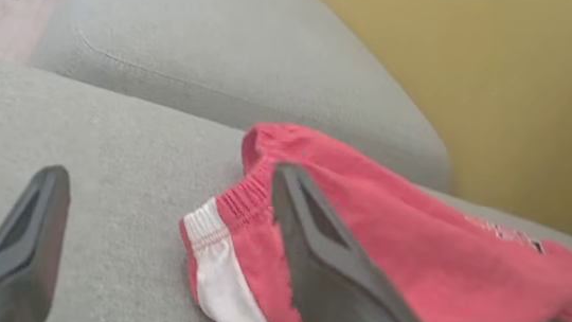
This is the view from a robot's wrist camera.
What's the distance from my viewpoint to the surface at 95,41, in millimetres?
549 millimetres
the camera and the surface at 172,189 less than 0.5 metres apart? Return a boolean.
true
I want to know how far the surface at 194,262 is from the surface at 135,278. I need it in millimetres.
29 millimetres
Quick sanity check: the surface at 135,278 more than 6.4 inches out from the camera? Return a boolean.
true
